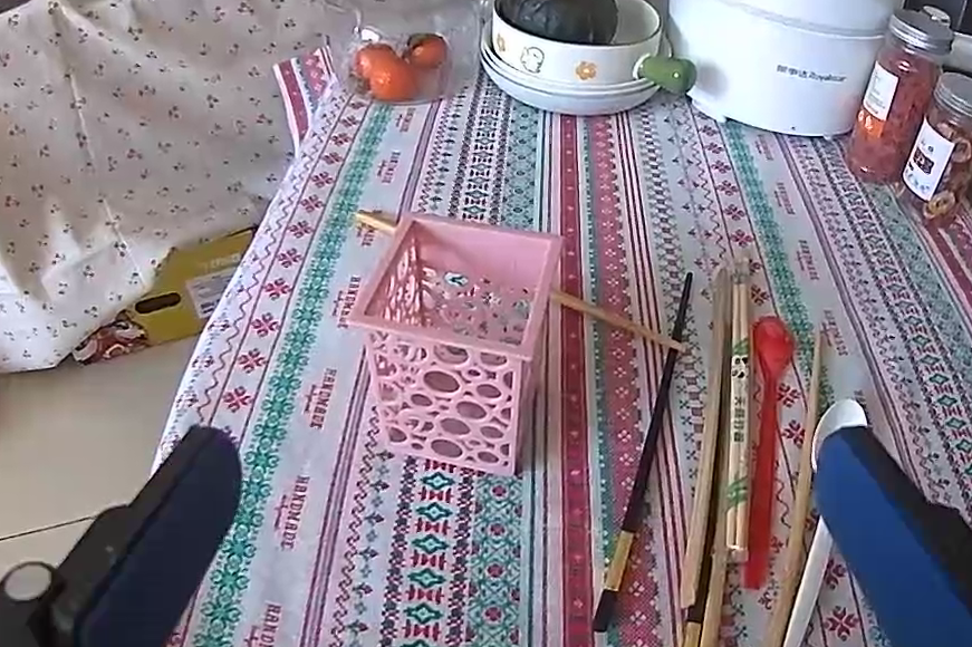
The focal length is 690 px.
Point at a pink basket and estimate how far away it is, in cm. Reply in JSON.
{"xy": [462, 357], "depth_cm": 27.3}
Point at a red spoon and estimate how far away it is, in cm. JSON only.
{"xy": [767, 430], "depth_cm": 35.4}
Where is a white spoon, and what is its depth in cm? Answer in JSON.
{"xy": [811, 591], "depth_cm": 26.9}
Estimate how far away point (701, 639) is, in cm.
25.7
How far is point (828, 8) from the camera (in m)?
0.490
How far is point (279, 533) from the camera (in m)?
0.291
